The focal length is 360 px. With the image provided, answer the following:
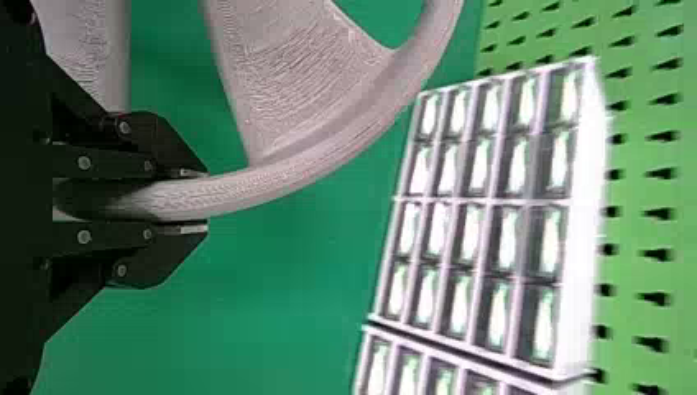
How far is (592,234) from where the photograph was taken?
0.398 metres

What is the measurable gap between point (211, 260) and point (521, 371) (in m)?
0.302

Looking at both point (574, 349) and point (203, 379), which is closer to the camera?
point (203, 379)

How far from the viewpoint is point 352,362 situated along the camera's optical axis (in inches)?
17.21

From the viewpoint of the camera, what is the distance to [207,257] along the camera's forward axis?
30.2cm

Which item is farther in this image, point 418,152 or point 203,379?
point 418,152

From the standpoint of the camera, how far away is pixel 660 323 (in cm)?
38.3

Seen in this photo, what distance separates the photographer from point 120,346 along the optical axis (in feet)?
0.836

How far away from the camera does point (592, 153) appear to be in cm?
38.9

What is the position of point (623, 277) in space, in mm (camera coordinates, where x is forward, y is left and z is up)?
(415, -323, -90)

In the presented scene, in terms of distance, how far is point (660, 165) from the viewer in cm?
42.3

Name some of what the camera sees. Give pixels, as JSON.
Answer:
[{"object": "wheel", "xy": [288, 168]}]

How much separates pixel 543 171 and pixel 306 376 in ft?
1.090

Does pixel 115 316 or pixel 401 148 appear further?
pixel 401 148

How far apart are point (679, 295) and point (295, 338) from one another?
0.416 m

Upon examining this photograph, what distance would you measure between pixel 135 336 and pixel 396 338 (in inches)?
10.61

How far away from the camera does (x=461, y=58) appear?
615 millimetres

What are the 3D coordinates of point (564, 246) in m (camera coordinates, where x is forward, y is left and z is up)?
(0.333, -0.202, -0.043)
